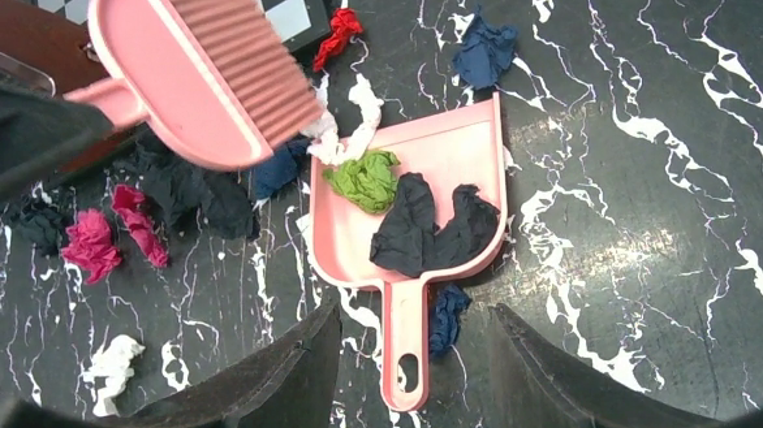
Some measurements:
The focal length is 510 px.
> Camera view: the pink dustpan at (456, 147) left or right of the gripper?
right
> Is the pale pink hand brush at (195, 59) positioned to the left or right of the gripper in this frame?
left
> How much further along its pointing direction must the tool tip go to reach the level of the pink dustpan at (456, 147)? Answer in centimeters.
20cm
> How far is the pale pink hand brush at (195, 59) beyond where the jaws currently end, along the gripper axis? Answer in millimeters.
181mm
